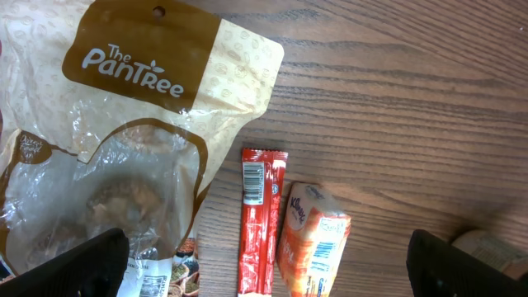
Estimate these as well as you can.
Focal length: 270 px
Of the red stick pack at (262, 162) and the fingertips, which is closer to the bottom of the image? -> The fingertips.
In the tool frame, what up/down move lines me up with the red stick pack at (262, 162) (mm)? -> 22 mm down.
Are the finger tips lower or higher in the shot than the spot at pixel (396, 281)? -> Higher.
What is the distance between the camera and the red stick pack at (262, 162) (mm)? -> 196 mm.
